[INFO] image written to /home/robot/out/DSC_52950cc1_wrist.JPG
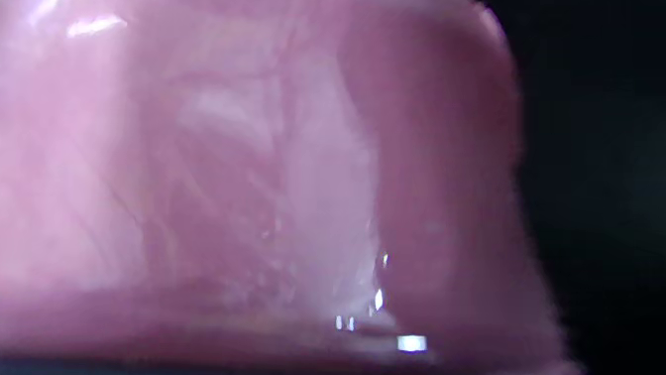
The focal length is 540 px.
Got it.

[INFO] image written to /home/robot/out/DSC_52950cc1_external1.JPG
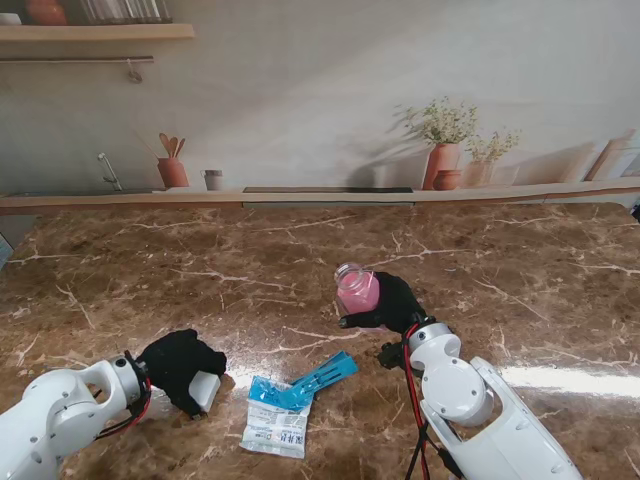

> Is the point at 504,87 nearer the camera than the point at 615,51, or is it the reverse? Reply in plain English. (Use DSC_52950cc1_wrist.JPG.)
Pretty sure it's the point at 615,51.
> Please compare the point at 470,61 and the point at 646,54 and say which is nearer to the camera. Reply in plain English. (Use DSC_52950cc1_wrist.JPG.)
The closer one is the point at 646,54.
